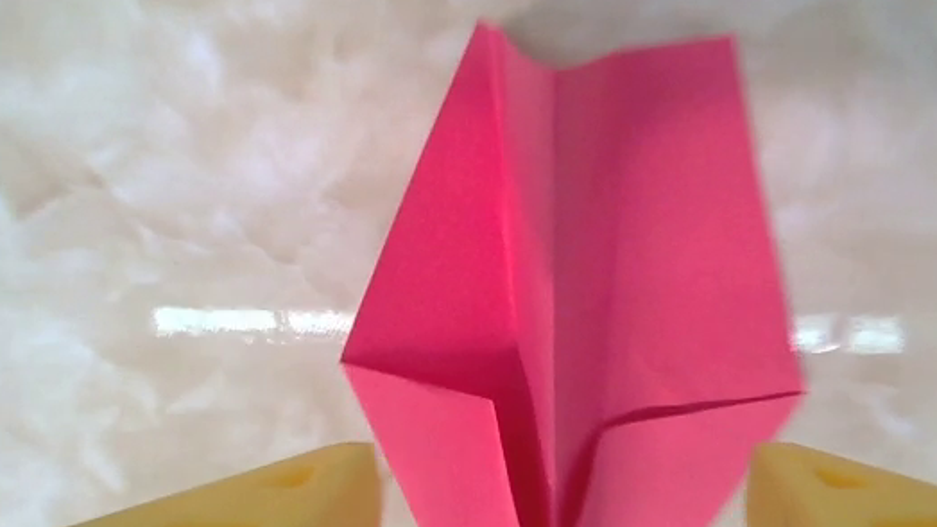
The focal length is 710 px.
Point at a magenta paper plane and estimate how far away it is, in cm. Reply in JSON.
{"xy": [595, 255], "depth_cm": 19.8}
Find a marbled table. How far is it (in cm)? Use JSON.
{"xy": [167, 42], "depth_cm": 21.4}
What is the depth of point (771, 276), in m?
0.20
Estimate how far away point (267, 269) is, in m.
0.21
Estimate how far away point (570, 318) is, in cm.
19.6
